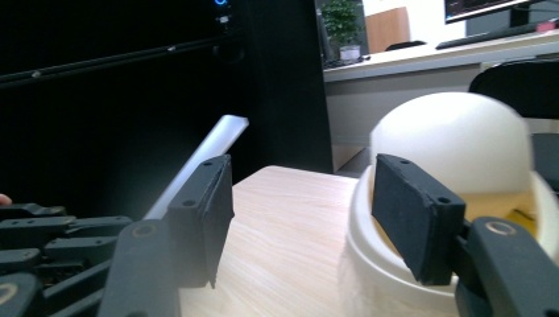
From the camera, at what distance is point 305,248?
1.403ft

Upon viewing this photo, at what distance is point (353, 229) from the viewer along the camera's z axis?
207 mm

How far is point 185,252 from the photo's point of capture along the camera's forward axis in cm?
7.3

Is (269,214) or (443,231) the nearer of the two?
(443,231)

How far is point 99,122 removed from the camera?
4.043ft

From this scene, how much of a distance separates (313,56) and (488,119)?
1.399 m

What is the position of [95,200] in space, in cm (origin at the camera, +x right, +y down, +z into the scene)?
(-80.0, 18.3, 124.2)

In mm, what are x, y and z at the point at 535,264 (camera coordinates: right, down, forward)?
(48, 20, 54)

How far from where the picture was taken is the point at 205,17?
160.9 centimetres

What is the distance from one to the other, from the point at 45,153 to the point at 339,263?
1232mm

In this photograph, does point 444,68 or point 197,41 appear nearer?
point 444,68

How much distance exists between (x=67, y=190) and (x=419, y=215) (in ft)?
4.630

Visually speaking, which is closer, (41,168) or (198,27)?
(41,168)

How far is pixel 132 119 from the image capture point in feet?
4.384

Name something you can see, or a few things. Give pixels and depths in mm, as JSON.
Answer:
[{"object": "lid", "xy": [455, 139], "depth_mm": 170}]

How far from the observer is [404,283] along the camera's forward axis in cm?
16.8

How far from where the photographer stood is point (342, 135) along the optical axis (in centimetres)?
197.0

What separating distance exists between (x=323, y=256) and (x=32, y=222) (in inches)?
12.82
